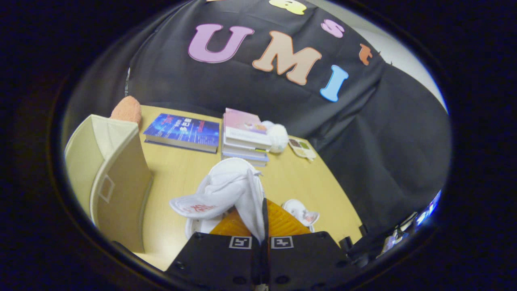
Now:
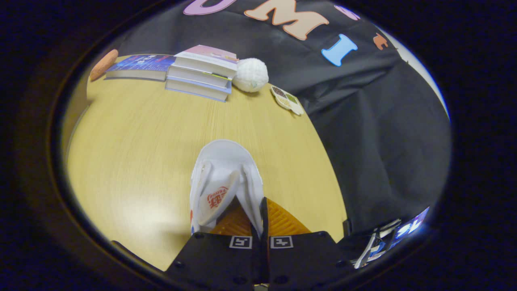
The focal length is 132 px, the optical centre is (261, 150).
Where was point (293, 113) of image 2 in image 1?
[308, 159]
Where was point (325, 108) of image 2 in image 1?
[331, 141]
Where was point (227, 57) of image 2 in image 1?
[257, 126]
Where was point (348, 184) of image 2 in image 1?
[364, 199]
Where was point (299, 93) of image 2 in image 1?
[309, 136]
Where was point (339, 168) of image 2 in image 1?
[353, 189]
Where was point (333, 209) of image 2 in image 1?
[350, 221]
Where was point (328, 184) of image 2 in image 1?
[344, 205]
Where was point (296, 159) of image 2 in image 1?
[319, 195]
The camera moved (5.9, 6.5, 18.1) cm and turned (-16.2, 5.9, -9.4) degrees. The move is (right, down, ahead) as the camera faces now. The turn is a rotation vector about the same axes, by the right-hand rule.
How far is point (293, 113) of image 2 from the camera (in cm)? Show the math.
Same point in image 1: (308, 159)
Lens distortion: too large to triangulate
Estimated depth ≈ 52.1 cm
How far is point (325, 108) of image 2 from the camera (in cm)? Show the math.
Same point in image 1: (331, 141)
Lens distortion: too large to triangulate
Estimated depth ≈ 82.3 cm
